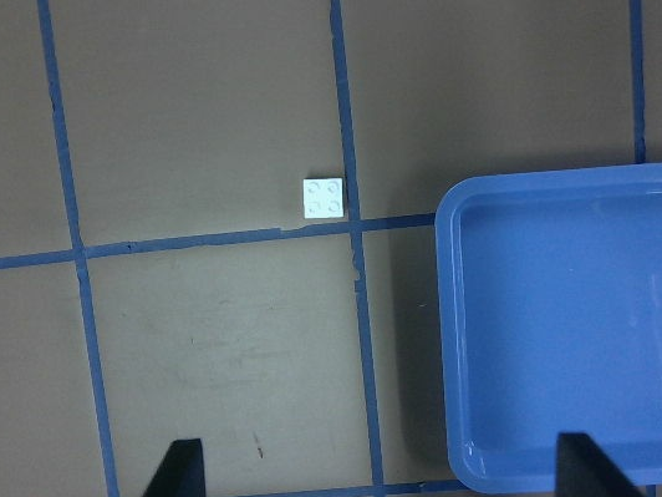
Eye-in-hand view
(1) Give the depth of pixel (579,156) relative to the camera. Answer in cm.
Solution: The depth is 48 centimeters.
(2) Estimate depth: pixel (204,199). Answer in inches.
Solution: That's 19 inches.
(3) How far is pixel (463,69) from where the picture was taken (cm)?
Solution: The depth is 47 centimeters.
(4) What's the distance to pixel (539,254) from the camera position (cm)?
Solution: Roughly 49 centimeters.
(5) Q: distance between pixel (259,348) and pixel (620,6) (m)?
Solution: Just about 0.41 meters.
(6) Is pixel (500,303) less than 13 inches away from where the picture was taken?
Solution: no
